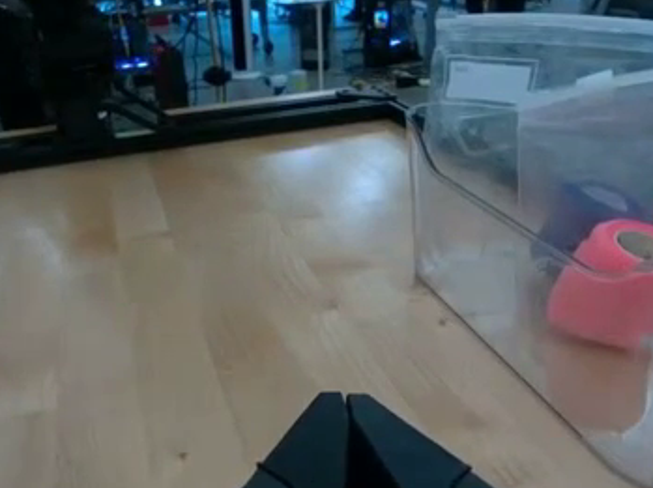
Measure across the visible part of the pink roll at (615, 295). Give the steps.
Real size: about 6.7 cm
Edge pixels: (593, 340), (651, 224)
Size in the image = sqrt((651 - 593)^2 + (340 - 224)^2) = 130 px
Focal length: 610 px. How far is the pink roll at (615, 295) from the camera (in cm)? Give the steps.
Distance = focal length * real size / size in the image = 610 * 6.7 / 130 = 31.4 cm
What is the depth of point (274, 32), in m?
4.605
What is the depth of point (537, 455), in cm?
27.3
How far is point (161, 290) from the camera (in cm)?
41.9
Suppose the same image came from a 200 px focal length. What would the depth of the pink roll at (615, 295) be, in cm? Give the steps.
Distance = focal length * real size / size in the image = 200 * 6.7 / 130 = 10.3 cm
